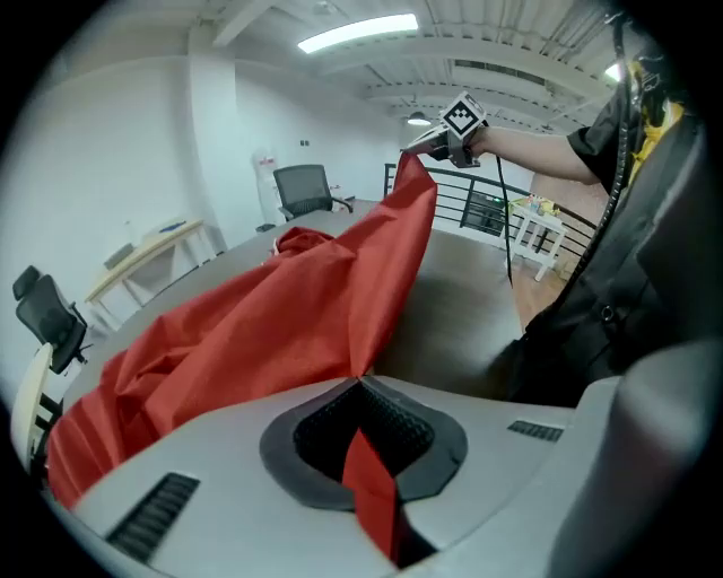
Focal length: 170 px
Judging by depth only, is the spot at x=272, y=229 nearer to the viewer than the spot at x=436, y=307? Format: JSON
Answer: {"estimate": false}
How much distance separates the camera from the spot at x=226, y=256 (m)? Format: JSON
Answer: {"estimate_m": 0.461}
nearer the camera? the spot at x=232, y=209 or the spot at x=497, y=312
Format: JSON
Answer: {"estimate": "spot at x=497, y=312"}
What's the depth of the spot at x=249, y=158 in this frame (m)? Format: JSON
Answer: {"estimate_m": 1.679}
How far is the spot at x=442, y=268 from me, looking through this camera (m)? Format: JSON
Answer: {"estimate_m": 0.385}
